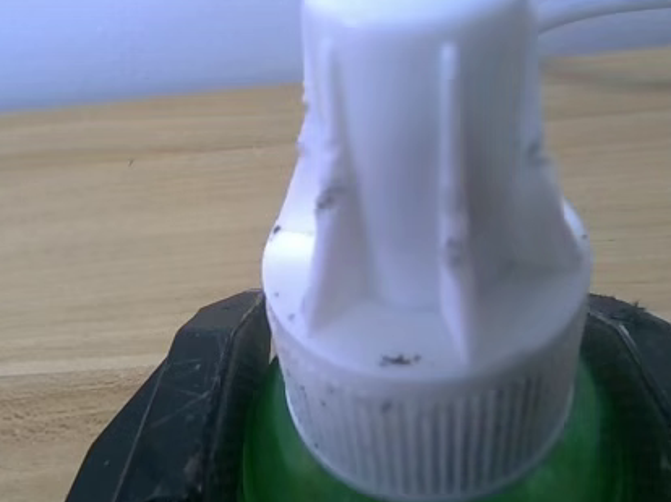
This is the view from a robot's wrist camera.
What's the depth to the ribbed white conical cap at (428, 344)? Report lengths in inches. Looks like 2.2 in.
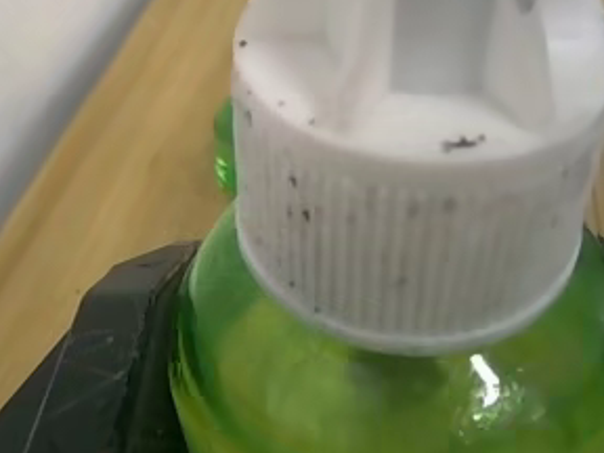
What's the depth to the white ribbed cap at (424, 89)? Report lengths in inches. Looks like 2.2 in.
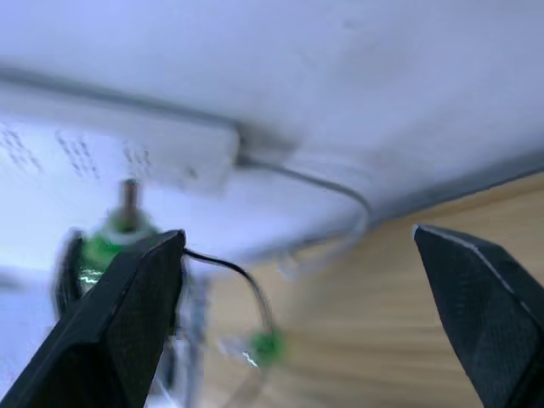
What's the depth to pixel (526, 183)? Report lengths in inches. Looks like 9.4 in.
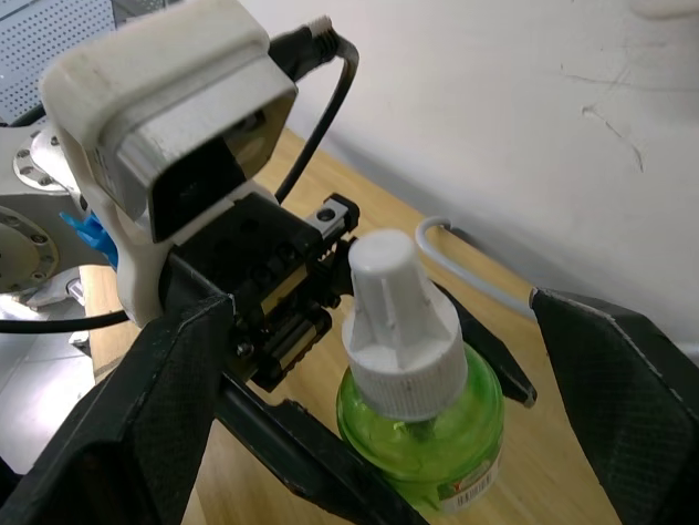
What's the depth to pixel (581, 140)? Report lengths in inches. Looks like 10.9 in.
